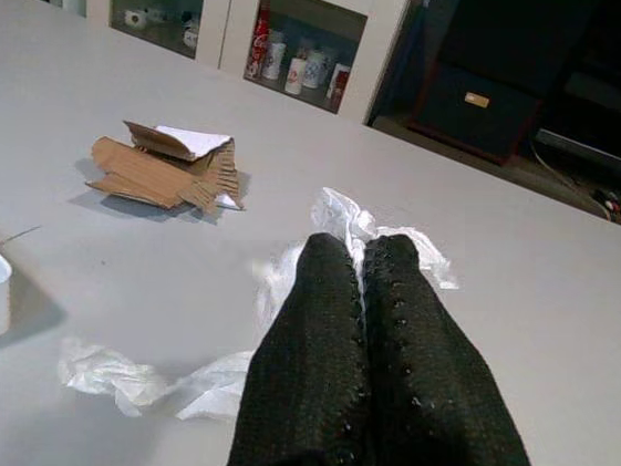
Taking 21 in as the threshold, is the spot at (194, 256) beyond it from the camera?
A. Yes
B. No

B

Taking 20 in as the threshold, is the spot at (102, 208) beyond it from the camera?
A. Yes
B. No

B

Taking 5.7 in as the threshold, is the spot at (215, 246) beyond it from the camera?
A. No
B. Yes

B

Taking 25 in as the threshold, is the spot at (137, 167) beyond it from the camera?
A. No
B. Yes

A

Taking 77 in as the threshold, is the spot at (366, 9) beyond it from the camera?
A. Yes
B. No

B

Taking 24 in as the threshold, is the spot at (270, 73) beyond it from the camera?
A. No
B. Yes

B

